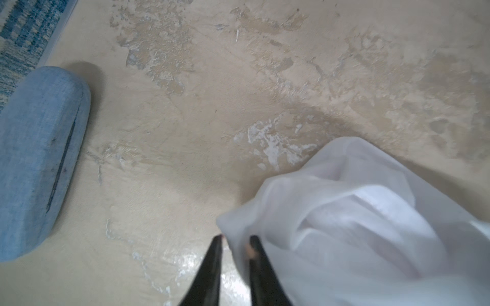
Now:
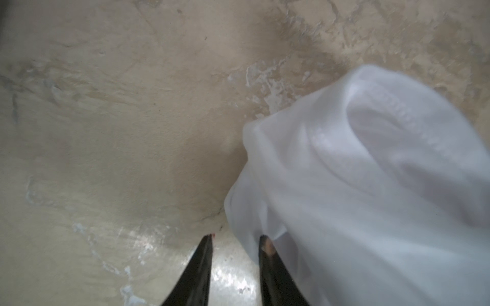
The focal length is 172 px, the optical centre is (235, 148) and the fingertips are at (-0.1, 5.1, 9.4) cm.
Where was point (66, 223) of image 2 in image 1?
[129, 252]
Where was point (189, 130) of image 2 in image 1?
[207, 181]
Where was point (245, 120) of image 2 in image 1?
[249, 170]
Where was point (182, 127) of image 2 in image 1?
[202, 179]
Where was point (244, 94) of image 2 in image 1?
[247, 149]
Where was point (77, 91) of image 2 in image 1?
[134, 160]
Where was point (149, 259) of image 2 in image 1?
[183, 281]
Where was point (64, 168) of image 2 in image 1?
[127, 213]
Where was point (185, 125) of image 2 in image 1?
[204, 177]
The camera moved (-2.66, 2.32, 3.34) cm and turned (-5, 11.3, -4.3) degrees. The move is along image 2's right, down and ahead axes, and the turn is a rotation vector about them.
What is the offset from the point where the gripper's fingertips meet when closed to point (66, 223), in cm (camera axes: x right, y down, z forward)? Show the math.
Same point in image 1: (129, 252)
Lens distortion: small, but non-square pixels can throw off triangulation
Estimated depth ≈ 11.0 cm
Right of the camera ≈ -10.8 cm
Down from the camera ≈ 4.5 cm
From the fingertips = (right, down, depth) - fingertips = (-10.8, 4.5, 11.0) - (-0.1, 5.1, 9.4) = (-10.7, -0.6, 1.6) cm
Between the fingers? no
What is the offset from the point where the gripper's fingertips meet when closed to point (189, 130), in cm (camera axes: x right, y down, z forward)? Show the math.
Same point in image 1: (207, 181)
Lens distortion: small, but non-square pixels can throw off triangulation
Estimated depth ≈ 12.0 cm
Right of the camera = (x - centre x) · depth / focal length = (189 - 235) · 12.0 / 172 = -3.2 cm
Down from the camera = (y - centre y) · depth / focal length = (130 - 148) · 12.0 / 172 = -1.3 cm
From the fingertips = (right, down, depth) - fingertips = (-3.2, -1.3, 12.0) - (-0.1, 5.1, 9.4) = (-3.1, -6.4, 2.6) cm
Between the fingers? no
